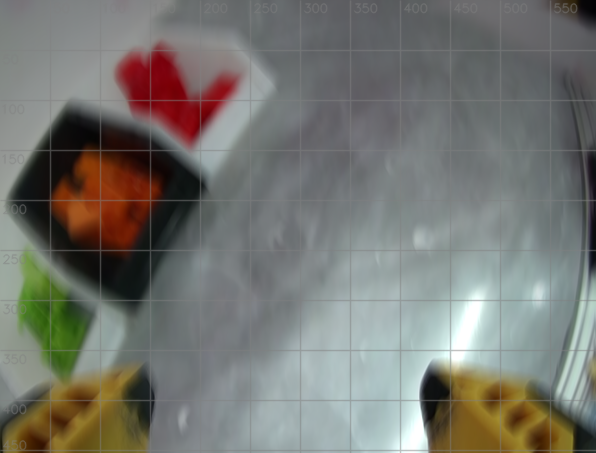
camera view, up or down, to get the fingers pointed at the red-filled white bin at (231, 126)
up

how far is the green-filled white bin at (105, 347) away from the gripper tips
approx. 188 mm

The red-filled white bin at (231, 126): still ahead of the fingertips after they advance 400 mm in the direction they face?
no

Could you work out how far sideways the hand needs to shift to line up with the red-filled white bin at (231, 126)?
left by 51 mm

